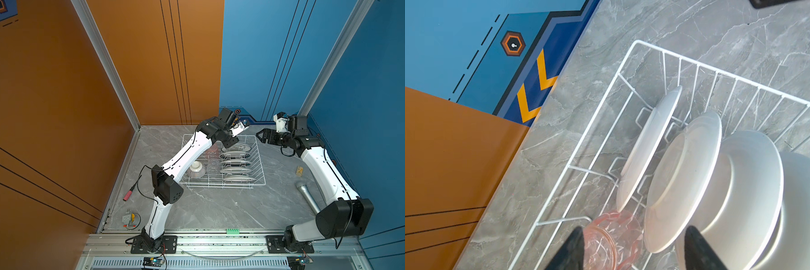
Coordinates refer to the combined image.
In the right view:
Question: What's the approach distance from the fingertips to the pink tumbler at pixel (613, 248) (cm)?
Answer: 9.0

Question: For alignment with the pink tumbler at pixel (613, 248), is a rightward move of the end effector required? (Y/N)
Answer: N.

